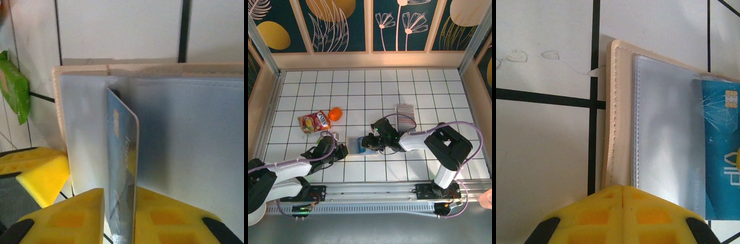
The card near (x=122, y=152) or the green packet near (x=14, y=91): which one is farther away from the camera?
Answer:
the green packet
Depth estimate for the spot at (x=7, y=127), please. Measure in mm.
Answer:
approx. 324 millimetres
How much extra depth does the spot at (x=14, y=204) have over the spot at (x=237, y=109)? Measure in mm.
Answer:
approx. 68 millimetres
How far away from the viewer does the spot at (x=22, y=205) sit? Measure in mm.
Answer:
approx. 136 millimetres
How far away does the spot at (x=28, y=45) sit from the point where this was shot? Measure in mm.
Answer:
approx. 186 millimetres
